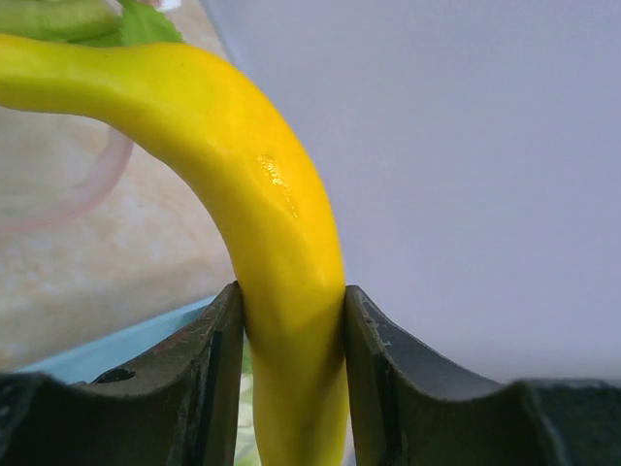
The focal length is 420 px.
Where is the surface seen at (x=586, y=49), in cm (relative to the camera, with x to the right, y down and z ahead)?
(27.6, -18.4, 41.8)

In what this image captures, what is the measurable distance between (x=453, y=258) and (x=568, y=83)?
263 millimetres

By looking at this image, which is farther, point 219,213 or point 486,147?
point 486,147

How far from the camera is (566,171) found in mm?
480

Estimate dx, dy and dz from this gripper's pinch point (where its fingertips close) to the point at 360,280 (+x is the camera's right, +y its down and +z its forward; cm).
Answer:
(8.9, 5.8, 55.8)

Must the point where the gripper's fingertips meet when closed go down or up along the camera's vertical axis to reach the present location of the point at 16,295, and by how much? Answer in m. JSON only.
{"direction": "down", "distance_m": 0.028}

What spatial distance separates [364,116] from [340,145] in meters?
0.058

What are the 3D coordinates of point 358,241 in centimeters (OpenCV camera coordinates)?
(7.6, 1.3, 67.0)

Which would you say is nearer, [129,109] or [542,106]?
[129,109]

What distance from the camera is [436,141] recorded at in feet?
1.753

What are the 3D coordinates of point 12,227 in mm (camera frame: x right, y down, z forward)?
(-241, -4, 334)

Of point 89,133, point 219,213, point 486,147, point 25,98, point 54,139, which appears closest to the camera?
point 25,98

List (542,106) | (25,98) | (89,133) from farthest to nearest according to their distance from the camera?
(542,106) → (89,133) → (25,98)

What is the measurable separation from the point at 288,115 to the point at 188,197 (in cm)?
21.8

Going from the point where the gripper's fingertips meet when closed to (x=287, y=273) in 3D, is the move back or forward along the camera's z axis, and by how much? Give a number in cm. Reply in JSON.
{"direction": "back", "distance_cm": 2.8}

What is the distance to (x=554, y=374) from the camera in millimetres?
620

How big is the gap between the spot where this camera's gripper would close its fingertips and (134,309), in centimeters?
30.7

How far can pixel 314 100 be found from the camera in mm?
585

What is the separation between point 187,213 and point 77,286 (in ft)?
0.482

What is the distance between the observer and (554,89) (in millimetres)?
447

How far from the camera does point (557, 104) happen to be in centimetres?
45.2

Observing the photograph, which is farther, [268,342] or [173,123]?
[268,342]

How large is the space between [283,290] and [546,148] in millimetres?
467

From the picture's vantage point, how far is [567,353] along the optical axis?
1.949ft

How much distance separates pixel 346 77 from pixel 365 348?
0.508 meters

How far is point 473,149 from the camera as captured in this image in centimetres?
51.8

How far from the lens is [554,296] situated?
22.09 inches
